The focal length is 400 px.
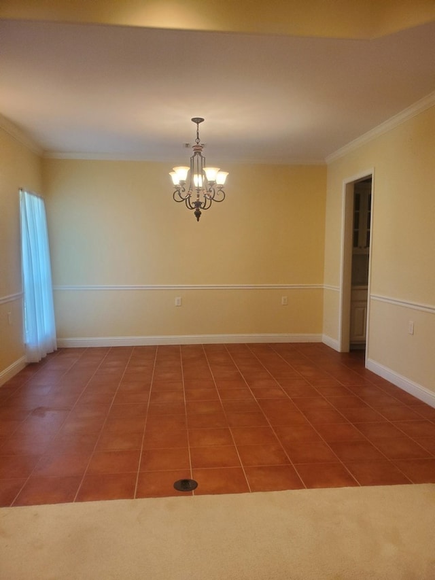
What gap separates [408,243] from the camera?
3820mm

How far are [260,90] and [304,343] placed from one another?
12.2 ft

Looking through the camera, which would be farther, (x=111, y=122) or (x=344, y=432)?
(x=111, y=122)

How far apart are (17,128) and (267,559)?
450 cm

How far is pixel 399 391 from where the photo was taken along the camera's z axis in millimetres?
3914

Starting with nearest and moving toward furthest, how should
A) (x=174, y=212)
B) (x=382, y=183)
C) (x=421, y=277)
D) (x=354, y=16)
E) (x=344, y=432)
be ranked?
1. (x=354, y=16)
2. (x=344, y=432)
3. (x=421, y=277)
4. (x=382, y=183)
5. (x=174, y=212)

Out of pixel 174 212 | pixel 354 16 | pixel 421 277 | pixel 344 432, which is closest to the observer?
pixel 354 16

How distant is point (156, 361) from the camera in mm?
4941

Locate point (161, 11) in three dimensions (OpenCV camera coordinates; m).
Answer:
(-0.32, -1.59, 2.30)

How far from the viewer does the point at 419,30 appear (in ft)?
7.69

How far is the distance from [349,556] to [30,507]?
162 cm

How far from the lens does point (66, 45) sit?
2504mm

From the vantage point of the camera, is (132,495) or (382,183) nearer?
(132,495)

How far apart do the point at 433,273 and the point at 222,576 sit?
288 centimetres

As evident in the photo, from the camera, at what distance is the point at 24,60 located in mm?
2705

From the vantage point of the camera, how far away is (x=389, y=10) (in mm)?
2355

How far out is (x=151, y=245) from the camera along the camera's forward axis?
5637 mm

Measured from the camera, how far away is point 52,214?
5.45m

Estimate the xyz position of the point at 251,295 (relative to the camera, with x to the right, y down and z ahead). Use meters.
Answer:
(0.50, 0.08, 5.86)

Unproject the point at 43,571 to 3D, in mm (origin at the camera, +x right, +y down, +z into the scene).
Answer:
(-741, 1201, 1716)

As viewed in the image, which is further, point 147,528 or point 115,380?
point 115,380

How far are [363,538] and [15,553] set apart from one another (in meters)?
1.61

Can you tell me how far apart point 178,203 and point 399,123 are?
2.89 metres
